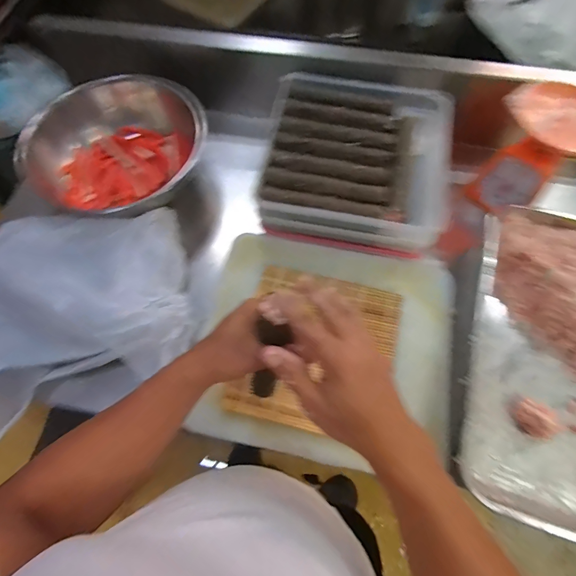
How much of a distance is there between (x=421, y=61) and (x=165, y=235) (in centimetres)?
55.5

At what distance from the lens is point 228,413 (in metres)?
0.514

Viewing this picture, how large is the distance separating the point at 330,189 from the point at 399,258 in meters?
0.167

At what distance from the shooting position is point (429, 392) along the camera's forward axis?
0.518 metres

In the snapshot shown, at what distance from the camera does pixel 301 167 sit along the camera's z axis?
591 millimetres

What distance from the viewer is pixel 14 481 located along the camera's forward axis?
1.076 ft

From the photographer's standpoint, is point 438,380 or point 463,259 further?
point 463,259

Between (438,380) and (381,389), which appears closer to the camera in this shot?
(381,389)

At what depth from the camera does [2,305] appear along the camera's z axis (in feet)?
1.678

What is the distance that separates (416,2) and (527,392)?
59.80 inches

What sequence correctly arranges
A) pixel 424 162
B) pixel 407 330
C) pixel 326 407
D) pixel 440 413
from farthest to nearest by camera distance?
pixel 424 162
pixel 407 330
pixel 440 413
pixel 326 407

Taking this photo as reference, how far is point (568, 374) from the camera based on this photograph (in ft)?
1.823

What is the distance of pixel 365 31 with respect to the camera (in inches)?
66.58

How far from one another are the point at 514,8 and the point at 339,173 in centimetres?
68.5

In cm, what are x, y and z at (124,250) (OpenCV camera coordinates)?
(-25.9, -5.9, 56.0)

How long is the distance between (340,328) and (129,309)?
0.348 metres

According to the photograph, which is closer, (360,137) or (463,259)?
(360,137)

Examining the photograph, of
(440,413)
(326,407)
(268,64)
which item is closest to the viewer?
(326,407)

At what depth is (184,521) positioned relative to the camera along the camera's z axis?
0.922 feet

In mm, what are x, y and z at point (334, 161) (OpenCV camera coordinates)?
(79, -216, 598)

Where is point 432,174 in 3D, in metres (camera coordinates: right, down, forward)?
(0.261, -0.206, 0.637)

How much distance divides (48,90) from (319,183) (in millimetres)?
1199

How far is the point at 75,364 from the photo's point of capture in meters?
0.536
